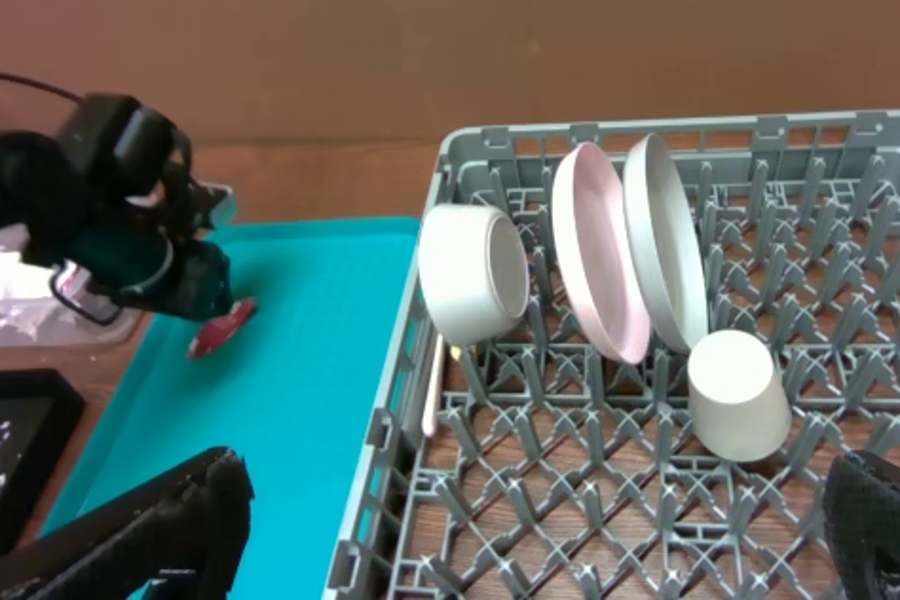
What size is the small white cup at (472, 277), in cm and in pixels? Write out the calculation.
True size ~ 10.4 cm
Edges: (472, 206), (472, 342)
Apparent size = 342 - 206 = 136 px
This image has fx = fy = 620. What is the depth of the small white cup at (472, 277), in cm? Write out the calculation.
Distance = focal length * true size / apparent size = 620 * 10.4 / 136 = 47.4 cm
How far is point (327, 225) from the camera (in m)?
0.725
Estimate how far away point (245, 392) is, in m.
0.602
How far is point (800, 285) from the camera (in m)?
0.582
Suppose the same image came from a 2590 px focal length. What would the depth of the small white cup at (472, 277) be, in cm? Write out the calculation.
Distance = focal length * true size / apparent size = 2590 * 10.4 / 136 = 198.1 cm
